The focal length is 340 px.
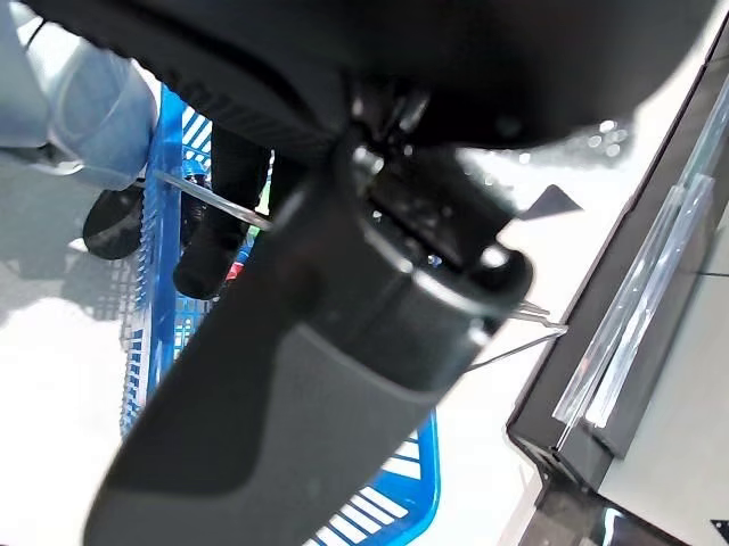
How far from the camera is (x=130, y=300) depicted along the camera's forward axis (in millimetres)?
454

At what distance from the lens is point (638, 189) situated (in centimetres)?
108.6

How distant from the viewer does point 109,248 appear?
42.7 cm

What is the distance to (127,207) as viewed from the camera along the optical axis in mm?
420

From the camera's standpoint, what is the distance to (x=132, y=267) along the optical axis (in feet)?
1.483

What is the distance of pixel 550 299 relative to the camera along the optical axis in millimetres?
969

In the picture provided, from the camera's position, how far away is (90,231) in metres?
0.411
